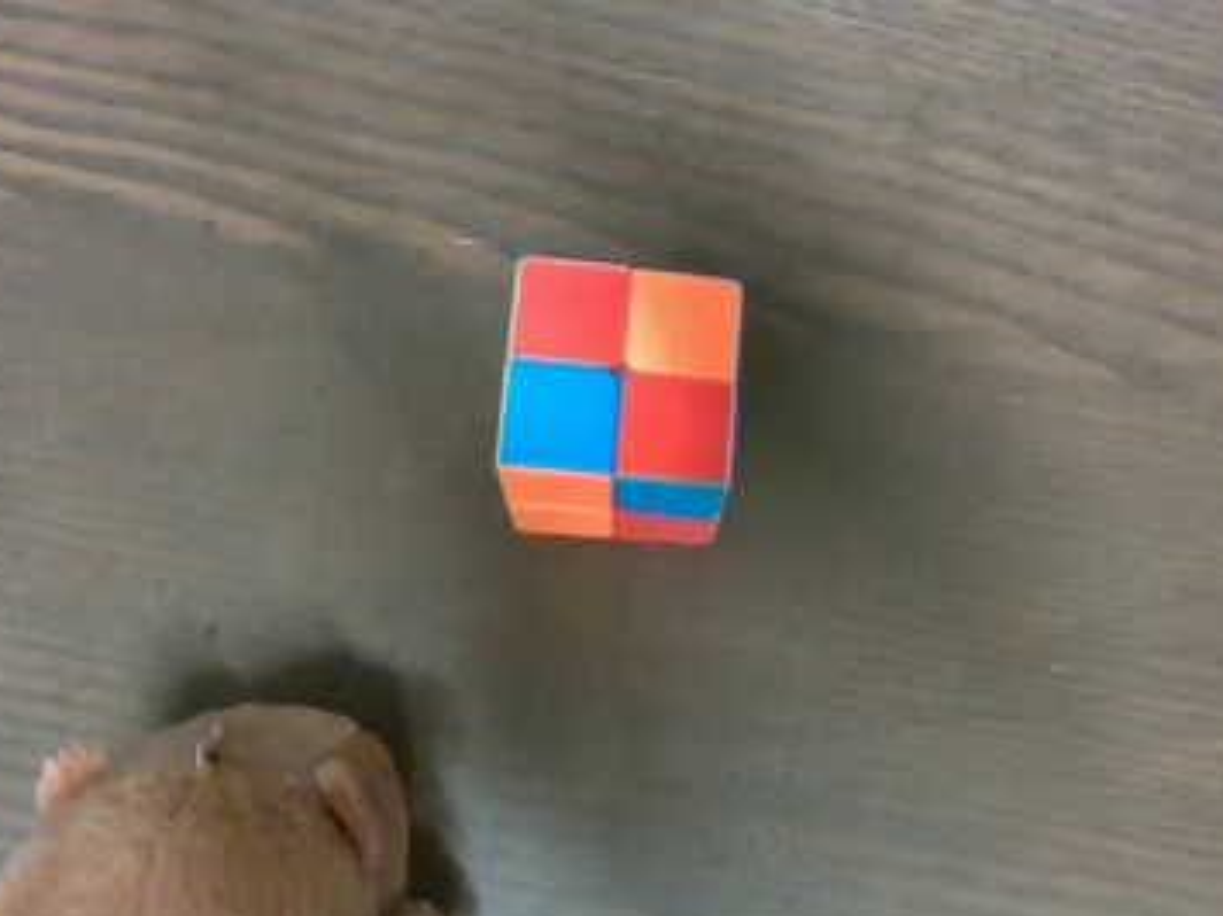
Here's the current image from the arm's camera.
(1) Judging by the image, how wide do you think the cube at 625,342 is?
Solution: 49 mm
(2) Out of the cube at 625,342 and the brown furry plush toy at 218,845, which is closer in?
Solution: the brown furry plush toy
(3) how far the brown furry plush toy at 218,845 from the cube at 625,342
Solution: 129 mm
